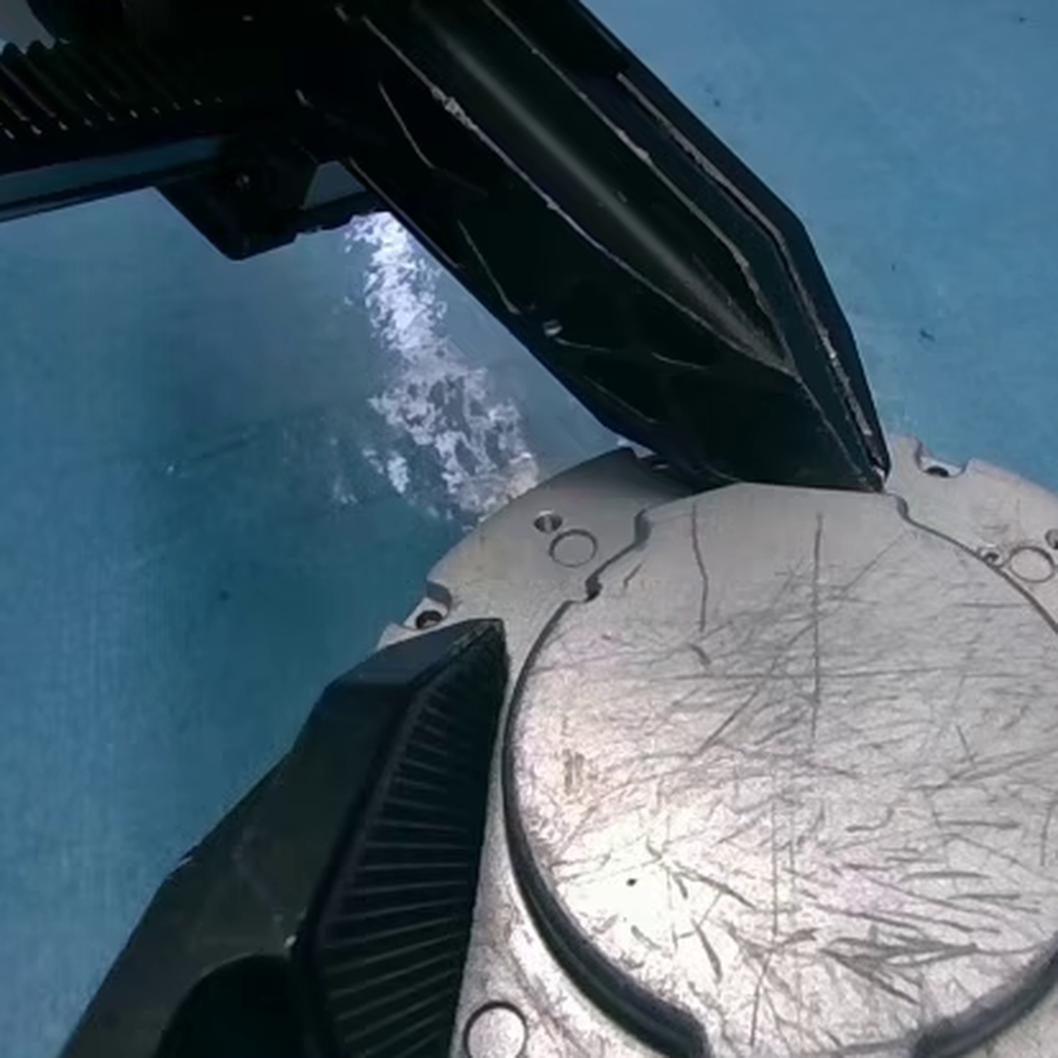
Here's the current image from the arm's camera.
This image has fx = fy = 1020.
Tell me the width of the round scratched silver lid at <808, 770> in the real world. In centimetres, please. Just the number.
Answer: 5.3
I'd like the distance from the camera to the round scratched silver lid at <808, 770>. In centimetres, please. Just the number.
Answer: 9.0
